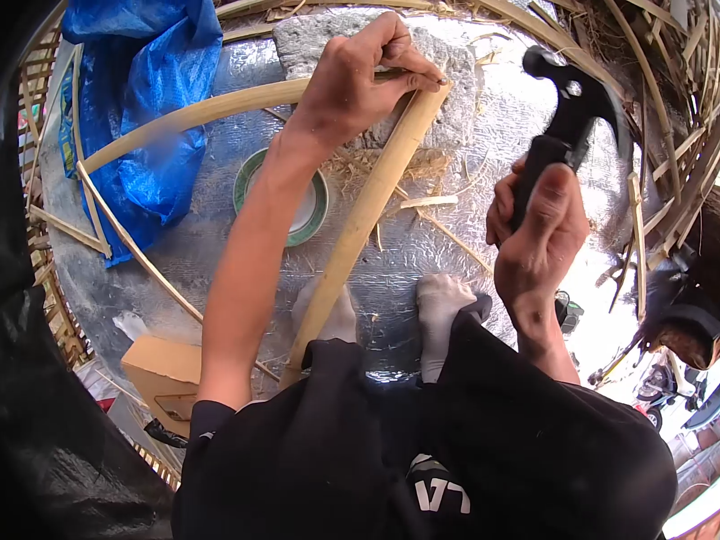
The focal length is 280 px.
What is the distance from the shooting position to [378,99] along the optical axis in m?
0.188

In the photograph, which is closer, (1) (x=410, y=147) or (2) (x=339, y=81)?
(2) (x=339, y=81)

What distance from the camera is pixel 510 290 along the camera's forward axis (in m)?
0.175

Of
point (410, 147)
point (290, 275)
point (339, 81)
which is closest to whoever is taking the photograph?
point (339, 81)

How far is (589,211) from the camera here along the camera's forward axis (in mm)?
351

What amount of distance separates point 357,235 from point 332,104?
147mm

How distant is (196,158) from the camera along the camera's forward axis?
24.2cm

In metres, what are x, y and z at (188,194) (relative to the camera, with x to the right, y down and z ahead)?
(-0.208, -0.088, 0.276)

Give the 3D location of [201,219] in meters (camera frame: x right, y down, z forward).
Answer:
(-0.250, -0.077, 0.378)

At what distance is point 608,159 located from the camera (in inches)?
12.07

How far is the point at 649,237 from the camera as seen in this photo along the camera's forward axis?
14.49 inches

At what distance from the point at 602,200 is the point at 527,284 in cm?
39.0

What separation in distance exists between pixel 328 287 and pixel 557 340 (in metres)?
0.264

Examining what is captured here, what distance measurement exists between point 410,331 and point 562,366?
10.14 inches

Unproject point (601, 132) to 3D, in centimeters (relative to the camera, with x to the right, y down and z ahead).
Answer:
(40.1, -23.6, 28.7)

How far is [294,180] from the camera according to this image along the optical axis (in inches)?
8.27

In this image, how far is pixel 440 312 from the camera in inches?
15.67

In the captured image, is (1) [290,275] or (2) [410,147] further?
(1) [290,275]

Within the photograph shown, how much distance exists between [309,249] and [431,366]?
0.864 ft

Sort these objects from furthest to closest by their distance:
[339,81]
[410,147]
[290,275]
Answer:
[290,275] → [410,147] → [339,81]

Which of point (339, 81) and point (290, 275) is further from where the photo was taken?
point (290, 275)

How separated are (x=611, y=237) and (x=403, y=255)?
43.6 cm

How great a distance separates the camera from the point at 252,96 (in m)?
0.216
